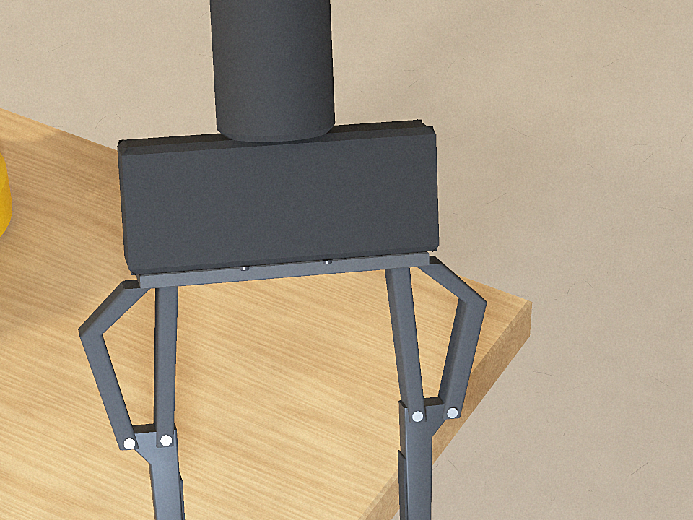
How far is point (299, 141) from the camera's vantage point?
76.9cm

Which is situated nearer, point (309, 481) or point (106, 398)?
point (106, 398)

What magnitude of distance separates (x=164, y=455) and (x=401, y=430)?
0.10 meters

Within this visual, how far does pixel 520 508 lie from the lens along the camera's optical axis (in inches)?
81.13

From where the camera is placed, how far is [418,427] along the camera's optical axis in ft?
2.66

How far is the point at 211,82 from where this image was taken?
2674 millimetres

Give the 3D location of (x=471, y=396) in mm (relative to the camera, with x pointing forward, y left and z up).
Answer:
(1040, -67, -74)

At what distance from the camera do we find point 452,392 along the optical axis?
80.8 cm

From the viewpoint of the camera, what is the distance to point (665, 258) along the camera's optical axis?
237.4 cm

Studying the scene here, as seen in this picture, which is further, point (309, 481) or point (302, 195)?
point (309, 481)

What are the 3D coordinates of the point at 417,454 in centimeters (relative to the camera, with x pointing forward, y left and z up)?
(81.4, -3.0, -8.2)

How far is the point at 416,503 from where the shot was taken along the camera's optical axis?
81.8 cm

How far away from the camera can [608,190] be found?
2480 millimetres

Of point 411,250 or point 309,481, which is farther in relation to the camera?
point 309,481

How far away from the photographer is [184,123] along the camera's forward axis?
2601 mm

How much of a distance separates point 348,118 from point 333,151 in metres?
1.84

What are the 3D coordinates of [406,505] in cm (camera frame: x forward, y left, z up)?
(81.8, -2.5, -10.5)

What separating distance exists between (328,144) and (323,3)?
5.6 cm

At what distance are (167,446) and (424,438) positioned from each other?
0.358 ft

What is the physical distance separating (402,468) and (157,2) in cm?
209.2

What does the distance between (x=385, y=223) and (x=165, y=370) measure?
0.11m
